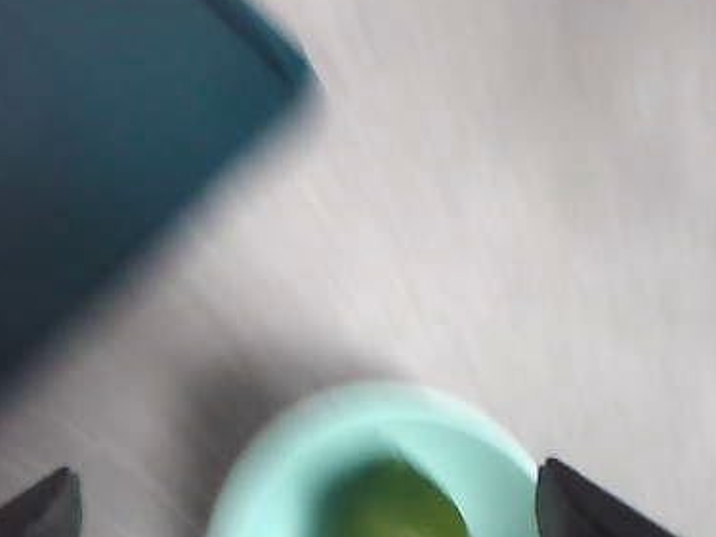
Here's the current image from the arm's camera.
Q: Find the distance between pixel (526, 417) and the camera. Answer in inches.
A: Estimated at 14.1 in.
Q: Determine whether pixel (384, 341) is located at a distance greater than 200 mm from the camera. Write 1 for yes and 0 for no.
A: 1
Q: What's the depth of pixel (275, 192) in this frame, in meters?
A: Pixel (275, 192) sits about 0.366 m away.
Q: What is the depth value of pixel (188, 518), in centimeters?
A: About 31.5 cm.
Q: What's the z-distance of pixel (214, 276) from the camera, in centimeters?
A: Approximately 34.7 cm.
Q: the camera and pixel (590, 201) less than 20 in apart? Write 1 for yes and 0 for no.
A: 1
